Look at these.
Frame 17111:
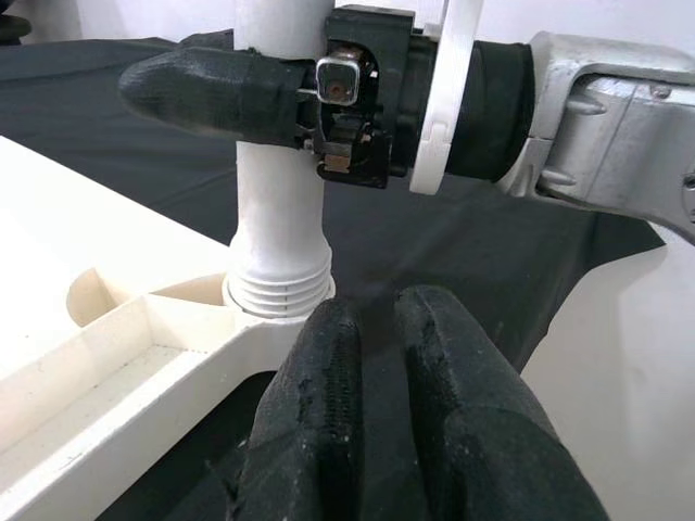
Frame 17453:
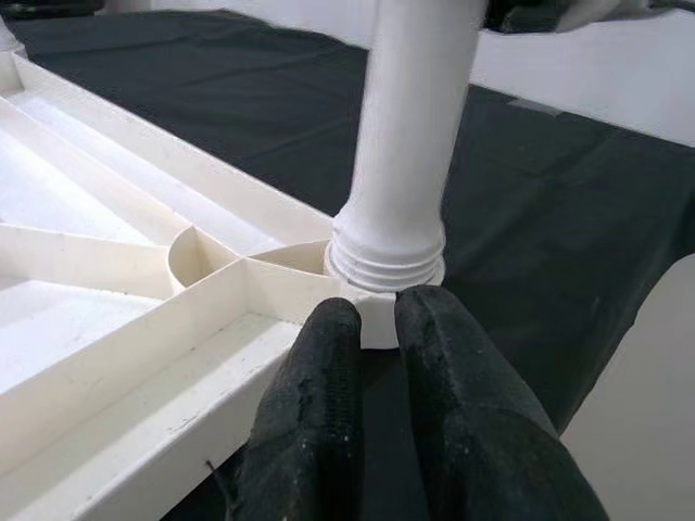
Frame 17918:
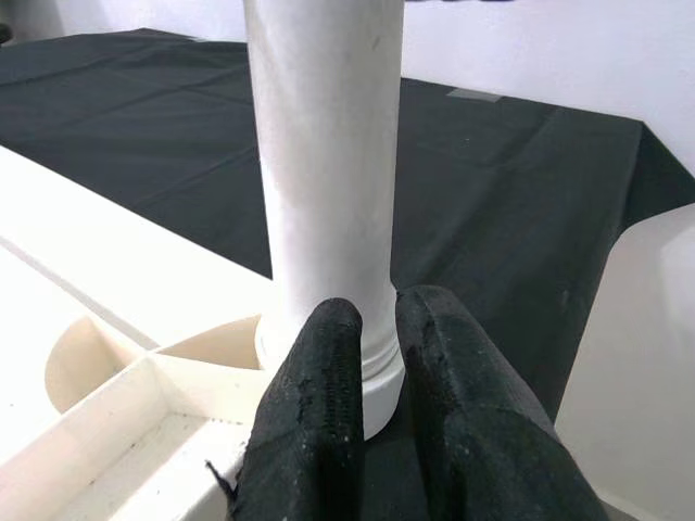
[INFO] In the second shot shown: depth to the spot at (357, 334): 87 mm
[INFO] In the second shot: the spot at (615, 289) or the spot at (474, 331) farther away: the spot at (615, 289)
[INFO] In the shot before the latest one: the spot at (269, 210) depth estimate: 278 mm
